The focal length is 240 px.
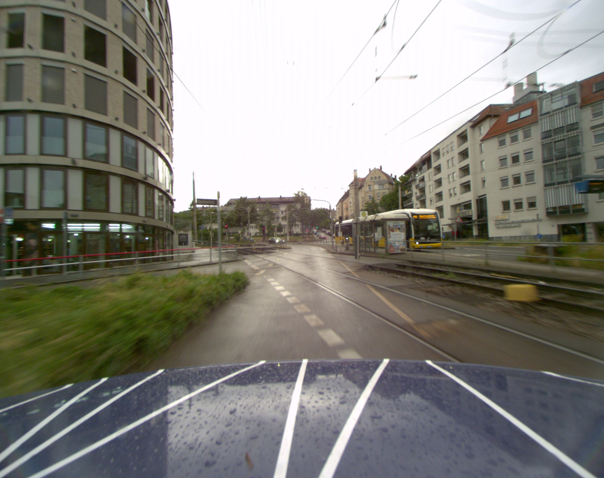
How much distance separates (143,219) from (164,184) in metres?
3.77

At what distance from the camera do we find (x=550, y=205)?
1066 inches

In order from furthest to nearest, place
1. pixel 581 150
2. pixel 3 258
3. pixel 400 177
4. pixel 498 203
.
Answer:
pixel 400 177
pixel 498 203
pixel 581 150
pixel 3 258

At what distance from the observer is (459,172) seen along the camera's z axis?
41.6 m

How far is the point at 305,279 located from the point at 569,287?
777 centimetres

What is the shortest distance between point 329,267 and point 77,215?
1378 cm

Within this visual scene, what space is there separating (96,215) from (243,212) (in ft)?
125

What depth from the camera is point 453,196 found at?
1718 inches

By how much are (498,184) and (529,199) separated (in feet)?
13.1

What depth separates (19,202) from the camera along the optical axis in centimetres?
1304

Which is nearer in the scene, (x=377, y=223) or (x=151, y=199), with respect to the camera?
(x=377, y=223)

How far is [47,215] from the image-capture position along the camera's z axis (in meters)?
12.7

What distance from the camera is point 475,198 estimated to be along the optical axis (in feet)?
125

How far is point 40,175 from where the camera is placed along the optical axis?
1285cm

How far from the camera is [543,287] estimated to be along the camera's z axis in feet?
22.2

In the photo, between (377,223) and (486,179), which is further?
(486,179)

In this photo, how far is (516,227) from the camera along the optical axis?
1199 inches

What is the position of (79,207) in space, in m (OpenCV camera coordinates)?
(-12.17, -1.72, 13.38)

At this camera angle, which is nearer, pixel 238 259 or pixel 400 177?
pixel 238 259

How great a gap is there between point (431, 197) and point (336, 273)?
50560mm

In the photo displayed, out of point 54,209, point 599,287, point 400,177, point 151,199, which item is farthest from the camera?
point 400,177

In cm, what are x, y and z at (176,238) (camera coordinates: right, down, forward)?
(-1282, -8, 2479)

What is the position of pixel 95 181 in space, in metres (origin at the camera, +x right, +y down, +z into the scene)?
(-13.48, -3.74, 15.92)
